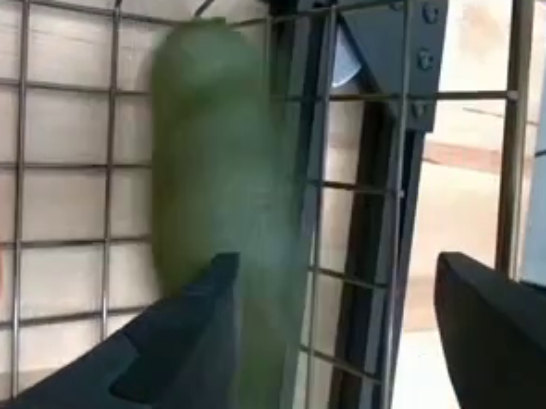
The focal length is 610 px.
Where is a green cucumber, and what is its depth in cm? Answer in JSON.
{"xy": [223, 187], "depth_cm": 21.6}
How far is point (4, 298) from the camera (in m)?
0.192
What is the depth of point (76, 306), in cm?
20.5
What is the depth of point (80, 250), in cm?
20.5
